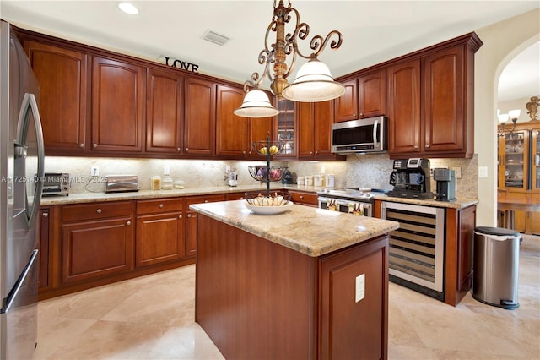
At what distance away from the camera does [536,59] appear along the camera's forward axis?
3426 mm

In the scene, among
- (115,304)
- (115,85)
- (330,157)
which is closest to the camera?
(115,304)

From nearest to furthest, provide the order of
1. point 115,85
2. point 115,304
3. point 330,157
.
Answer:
point 115,304 → point 115,85 → point 330,157

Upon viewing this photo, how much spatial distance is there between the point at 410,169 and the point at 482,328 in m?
1.48

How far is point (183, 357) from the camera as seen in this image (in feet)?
5.67

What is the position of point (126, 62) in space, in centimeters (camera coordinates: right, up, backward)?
(-166, 137, -305)

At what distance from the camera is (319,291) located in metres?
1.12

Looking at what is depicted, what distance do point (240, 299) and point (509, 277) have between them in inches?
95.9

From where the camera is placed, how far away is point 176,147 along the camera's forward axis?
3.49m

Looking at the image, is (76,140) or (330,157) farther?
(330,157)

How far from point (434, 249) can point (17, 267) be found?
308 cm

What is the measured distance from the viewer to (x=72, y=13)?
2539 millimetres

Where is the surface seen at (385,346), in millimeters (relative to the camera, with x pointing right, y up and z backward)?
(659, -948, -1500)

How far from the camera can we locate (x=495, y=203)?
8.89 feet

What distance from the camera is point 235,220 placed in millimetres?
1489

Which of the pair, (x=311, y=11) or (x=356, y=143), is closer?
(x=311, y=11)

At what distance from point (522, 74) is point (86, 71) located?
588cm

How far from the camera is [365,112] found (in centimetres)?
346

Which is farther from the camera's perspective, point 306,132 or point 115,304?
point 306,132

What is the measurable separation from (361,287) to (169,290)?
2105 millimetres

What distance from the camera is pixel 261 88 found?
455 centimetres

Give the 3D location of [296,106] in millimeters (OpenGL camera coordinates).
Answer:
(444, 1218, -4379)

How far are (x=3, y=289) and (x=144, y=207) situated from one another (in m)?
1.83
